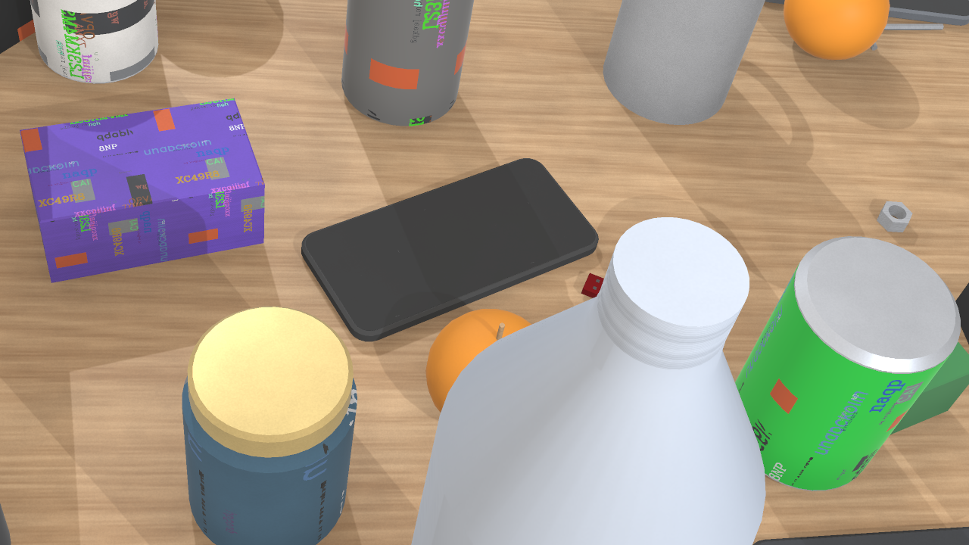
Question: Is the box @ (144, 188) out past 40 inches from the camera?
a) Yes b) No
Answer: b

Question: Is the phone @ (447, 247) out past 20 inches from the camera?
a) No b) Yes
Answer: b

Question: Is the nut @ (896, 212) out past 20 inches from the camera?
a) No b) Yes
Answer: b

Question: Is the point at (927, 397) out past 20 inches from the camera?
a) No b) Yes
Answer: b

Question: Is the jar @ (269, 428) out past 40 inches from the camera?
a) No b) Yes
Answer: a

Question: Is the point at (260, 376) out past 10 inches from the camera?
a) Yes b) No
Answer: a

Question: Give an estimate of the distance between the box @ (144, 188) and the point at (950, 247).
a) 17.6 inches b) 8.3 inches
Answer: a

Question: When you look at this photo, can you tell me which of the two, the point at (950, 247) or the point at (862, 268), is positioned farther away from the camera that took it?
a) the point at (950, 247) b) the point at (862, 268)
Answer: a

